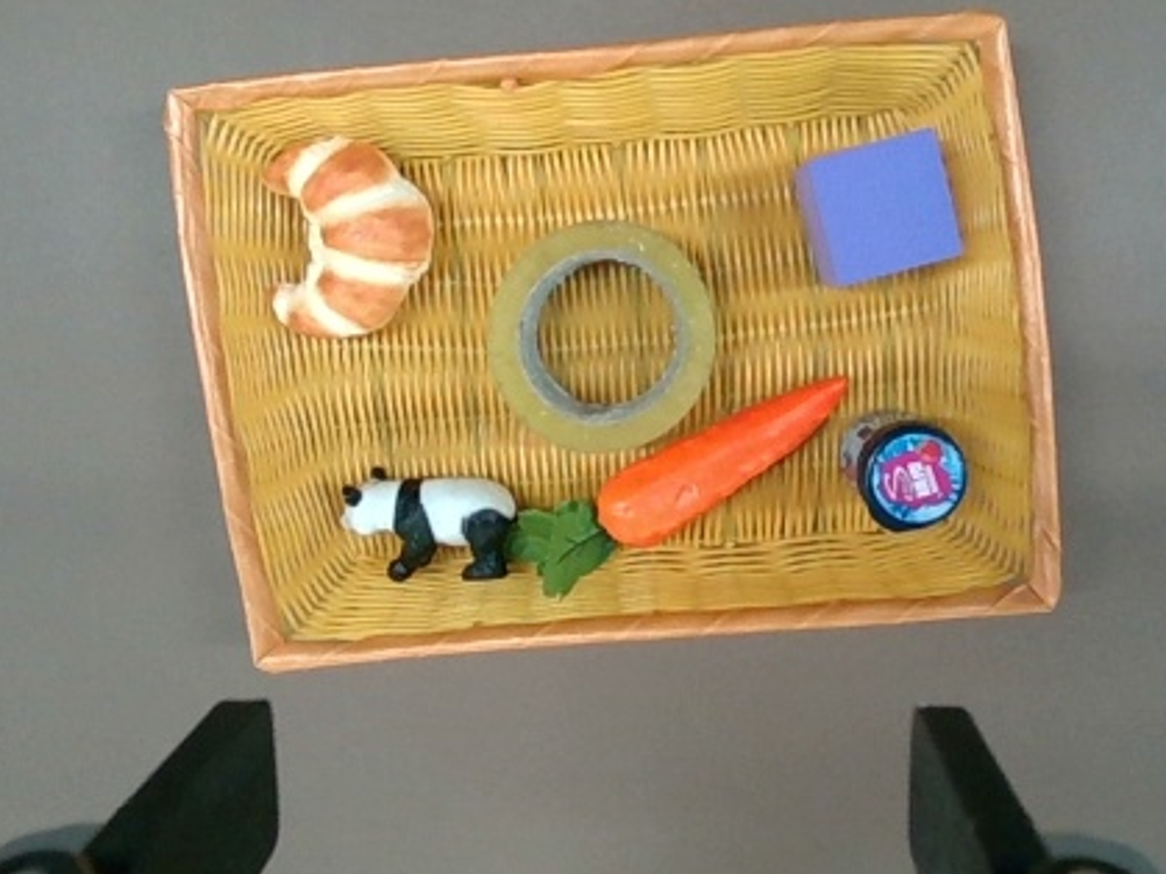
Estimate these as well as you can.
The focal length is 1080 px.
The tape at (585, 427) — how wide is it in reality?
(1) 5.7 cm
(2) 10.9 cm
(2)
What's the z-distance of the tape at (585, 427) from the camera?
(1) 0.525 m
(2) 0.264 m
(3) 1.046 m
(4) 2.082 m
(1)
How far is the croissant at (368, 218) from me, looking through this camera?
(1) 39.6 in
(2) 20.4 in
(2)
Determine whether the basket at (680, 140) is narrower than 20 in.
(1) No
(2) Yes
(2)
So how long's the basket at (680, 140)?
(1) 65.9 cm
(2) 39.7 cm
(2)
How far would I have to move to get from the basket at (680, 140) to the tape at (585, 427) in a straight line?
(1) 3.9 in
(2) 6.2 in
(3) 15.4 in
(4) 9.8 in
(2)
